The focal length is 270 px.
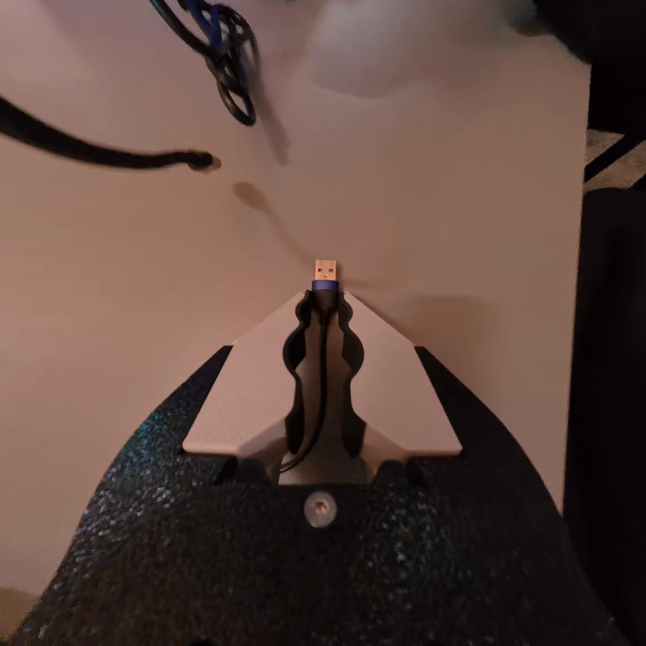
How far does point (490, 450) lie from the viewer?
6.4 centimetres

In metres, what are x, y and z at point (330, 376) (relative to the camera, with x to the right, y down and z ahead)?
(0.004, 0.030, 0.154)

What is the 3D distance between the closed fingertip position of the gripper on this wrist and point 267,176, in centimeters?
8.9

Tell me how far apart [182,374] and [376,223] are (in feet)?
0.48

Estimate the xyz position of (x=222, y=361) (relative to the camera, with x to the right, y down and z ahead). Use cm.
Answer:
(-3.3, 1.3, 8.9)

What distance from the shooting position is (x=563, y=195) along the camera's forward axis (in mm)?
162

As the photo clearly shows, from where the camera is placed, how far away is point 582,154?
0.17m

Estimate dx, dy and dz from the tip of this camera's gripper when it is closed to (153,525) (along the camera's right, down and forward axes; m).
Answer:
(-0.030, 0.051, -0.104)

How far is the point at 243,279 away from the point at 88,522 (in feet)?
0.43

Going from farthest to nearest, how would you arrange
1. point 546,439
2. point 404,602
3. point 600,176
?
point 600,176, point 546,439, point 404,602

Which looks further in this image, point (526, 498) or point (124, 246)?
point (124, 246)

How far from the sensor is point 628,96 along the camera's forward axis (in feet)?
0.57

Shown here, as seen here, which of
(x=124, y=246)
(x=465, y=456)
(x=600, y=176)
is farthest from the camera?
(x=600, y=176)

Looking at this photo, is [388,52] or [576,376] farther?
[388,52]

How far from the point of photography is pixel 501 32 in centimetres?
17.8

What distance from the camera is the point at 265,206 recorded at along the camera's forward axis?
0.17 m

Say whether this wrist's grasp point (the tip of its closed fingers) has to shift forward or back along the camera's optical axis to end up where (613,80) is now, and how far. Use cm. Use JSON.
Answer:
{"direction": "forward", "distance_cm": 1.9}

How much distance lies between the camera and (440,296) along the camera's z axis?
158 millimetres

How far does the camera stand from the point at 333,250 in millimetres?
164

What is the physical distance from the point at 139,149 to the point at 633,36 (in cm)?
29.8

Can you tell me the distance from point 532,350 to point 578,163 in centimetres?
11.9

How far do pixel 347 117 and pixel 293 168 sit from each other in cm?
4.9

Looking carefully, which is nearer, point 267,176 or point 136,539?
point 136,539

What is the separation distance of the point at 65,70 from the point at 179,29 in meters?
0.14

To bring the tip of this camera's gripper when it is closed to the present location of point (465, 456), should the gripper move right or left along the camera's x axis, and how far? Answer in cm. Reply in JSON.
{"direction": "right", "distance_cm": 3.3}

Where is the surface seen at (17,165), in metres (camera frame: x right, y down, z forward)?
(-0.203, -0.105, 0.180)

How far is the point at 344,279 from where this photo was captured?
0.16 metres
